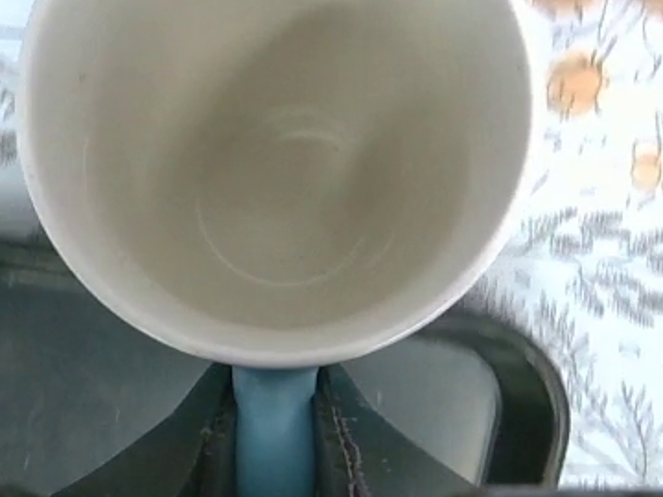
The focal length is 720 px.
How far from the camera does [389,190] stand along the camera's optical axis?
158 mm

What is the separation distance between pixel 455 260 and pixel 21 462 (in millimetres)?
189

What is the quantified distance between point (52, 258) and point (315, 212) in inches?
4.08

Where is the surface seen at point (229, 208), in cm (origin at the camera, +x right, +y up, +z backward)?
(-2.4, 0.9, -16.9)

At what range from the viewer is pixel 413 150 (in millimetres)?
149

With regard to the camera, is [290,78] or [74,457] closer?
[290,78]

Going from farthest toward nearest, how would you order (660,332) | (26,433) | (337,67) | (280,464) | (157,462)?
(660,332)
(26,433)
(337,67)
(280,464)
(157,462)

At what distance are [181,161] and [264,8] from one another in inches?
1.51

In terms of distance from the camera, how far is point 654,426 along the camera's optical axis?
26.3 cm

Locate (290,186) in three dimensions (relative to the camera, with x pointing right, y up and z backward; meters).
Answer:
(-0.010, 0.015, -0.172)

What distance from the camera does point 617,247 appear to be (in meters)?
0.253

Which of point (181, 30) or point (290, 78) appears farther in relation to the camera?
point (290, 78)

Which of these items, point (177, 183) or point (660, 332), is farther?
point (660, 332)

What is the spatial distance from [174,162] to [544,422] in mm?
151

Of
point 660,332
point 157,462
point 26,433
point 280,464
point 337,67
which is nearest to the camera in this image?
point 157,462

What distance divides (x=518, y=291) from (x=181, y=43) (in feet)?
0.509

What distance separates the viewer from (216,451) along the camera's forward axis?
0.091 m

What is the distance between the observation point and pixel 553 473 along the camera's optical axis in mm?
234

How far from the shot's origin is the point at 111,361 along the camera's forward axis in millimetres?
238

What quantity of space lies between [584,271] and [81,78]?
7.42 inches

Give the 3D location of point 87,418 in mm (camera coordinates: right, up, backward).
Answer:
(-84, -58, -239)

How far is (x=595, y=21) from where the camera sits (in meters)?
0.243

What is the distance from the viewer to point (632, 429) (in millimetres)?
262
